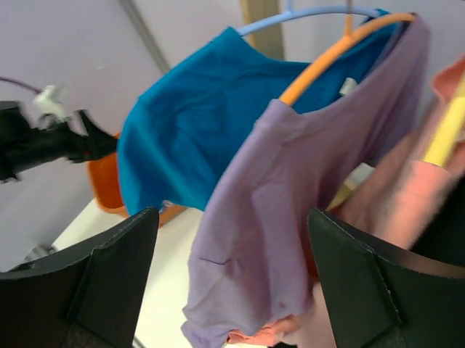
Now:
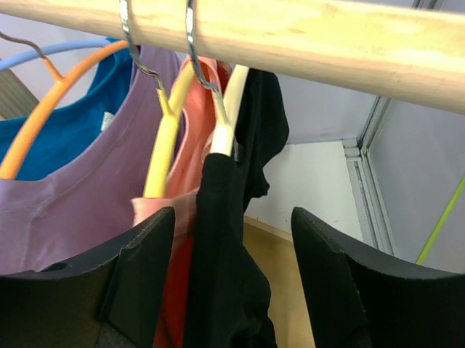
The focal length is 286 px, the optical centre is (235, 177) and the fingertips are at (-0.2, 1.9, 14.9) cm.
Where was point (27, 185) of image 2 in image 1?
[293, 115]
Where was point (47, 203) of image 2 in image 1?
[296, 135]
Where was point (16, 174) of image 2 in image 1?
[293, 103]
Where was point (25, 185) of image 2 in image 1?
[292, 114]
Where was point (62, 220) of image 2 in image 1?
[295, 154]
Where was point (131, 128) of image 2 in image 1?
[366, 100]
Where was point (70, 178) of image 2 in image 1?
[314, 123]
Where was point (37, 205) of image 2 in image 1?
[291, 134]
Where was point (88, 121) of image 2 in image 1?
[324, 82]
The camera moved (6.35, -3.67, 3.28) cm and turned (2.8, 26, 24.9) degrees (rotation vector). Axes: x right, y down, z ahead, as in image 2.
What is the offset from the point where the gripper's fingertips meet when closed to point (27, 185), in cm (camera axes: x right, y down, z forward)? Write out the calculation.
In image 1: (293, 115)
Lens distortion: small
Without the rotation = (293, 115) rotated by (-2.8, -26, -24.9) degrees = (135, 137)
Disparity in x = 135 - 27 = 108 px
Pixels from centre = 135 - 235 = -100 px
Depth = (focal length * move right - pixels from centre * move ahead) / disparity = (286 * 6.35 - (-100) * 3.28) / 108 = (1816.1 - (-328)) / 108 = 2144.1 / 108 = 19.9 cm
Right of the camera: about -14.7 cm
Down from the camera: about 0.6 cm
Offset = (right, down, depth) - fingertips = (-14.7, 0.6, 19.9) - (-0.2, 1.9, 14.9) = (-14.5, -1.3, 5.0) cm
Between the fingers? no
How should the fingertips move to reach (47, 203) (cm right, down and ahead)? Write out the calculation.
In image 1: (296, 135)
Lens distortion: small
Without the rotation = (296, 135) rotated by (-2.8, -26, -24.9) degrees = (147, 155)
Disparity in x = 147 - 47 = 100 px
Pixels from centre = 147 - 235 = -88 px
Depth = (focal length * move right - pixels from centre * move ahead) / disparity = (286 * 6.35 - (-88) * 3.28) / 100 = (1816.1 - (-288.64)) / 100 = 2104.74 / 100 = 21.0 cm
Right of the camera: about -14.0 cm
Down from the camera: about 2.0 cm
Offset = (right, down, depth) - fingertips = (-14.0, 2.0, 21.0) - (-0.2, 1.9, 14.9) = (-13.8, 0.1, 6.1) cm
Between the fingers? no
